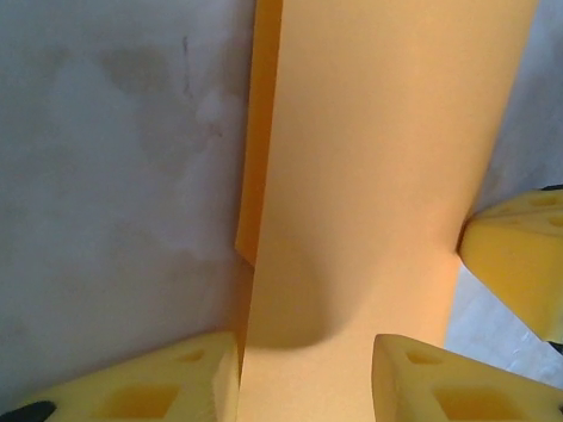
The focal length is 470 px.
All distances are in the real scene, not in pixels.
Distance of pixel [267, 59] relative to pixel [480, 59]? ~0.073 m
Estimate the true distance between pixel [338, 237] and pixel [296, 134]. ~0.030 m
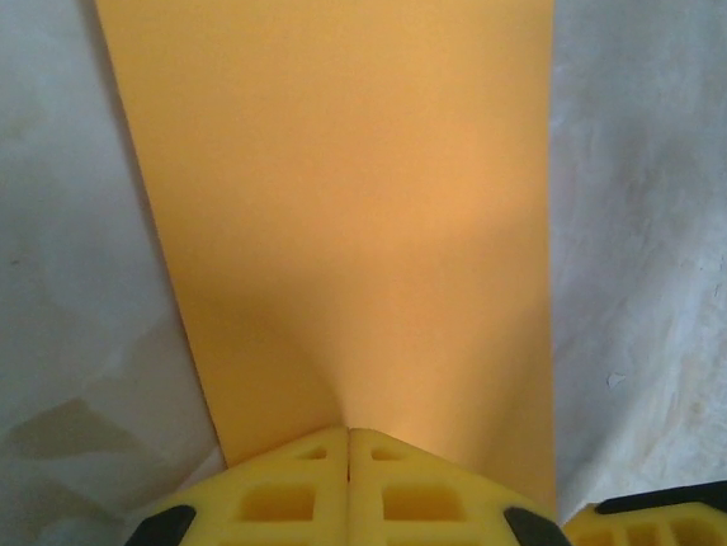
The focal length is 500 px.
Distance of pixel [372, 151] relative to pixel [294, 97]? ~0.018 m
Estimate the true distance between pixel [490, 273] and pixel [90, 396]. ~0.088 m
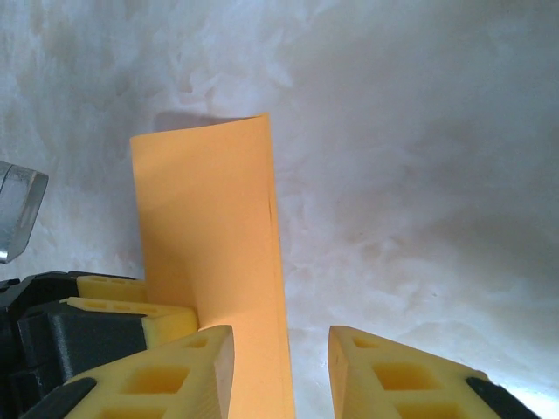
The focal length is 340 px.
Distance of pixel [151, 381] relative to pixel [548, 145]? ~0.119 m
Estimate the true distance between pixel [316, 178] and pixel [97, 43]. ~0.218 m
